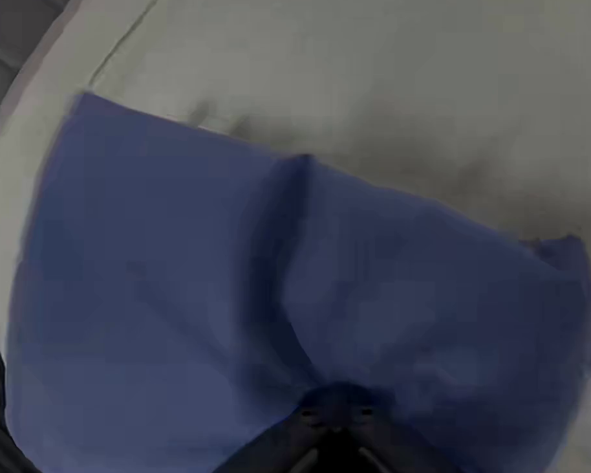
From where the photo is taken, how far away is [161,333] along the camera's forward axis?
11.4 cm

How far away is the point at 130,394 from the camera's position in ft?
0.38

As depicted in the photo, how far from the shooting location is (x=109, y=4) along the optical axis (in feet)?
1.19

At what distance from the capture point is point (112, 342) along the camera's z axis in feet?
0.39

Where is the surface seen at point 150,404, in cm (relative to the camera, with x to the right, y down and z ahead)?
(-5.1, 5.6, 11.2)

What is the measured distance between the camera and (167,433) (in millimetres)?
109

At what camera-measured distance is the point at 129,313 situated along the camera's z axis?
118 mm

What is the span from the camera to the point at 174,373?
0.11m

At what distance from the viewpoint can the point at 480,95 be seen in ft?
0.46

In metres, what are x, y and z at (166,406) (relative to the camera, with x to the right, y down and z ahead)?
(-0.044, 0.056, 0.110)

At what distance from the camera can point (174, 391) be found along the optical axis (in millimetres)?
110
